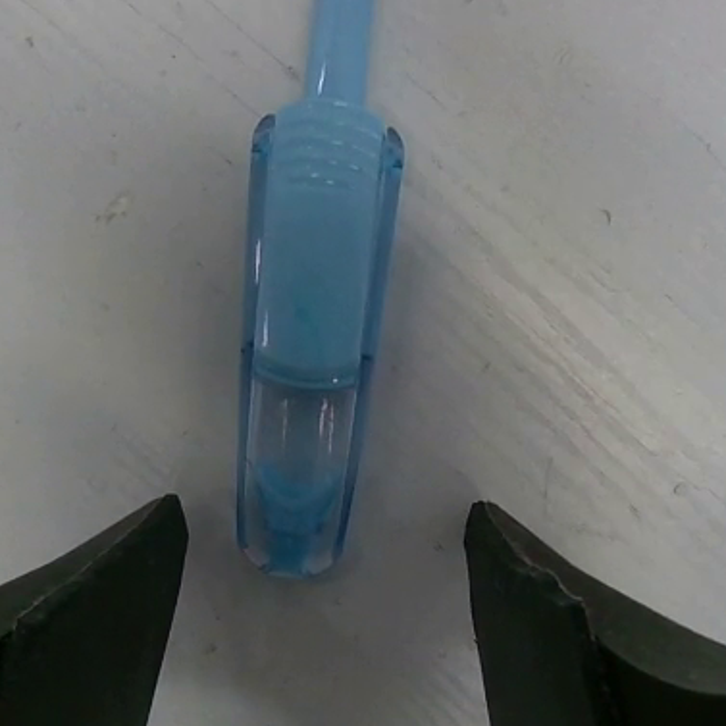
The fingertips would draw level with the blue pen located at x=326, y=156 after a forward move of 3.4 cm.
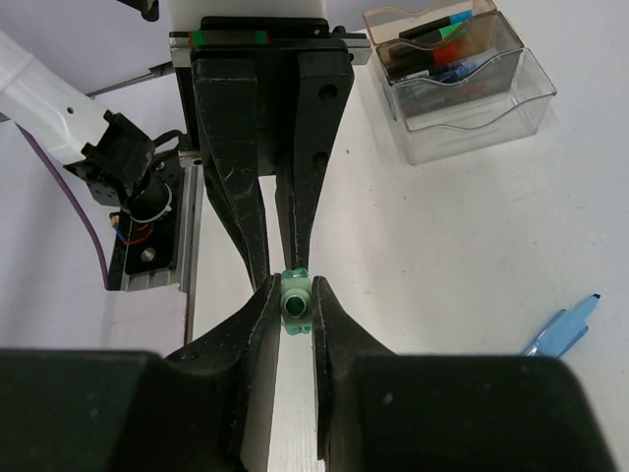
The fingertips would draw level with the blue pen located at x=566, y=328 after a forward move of 7.5 cm.
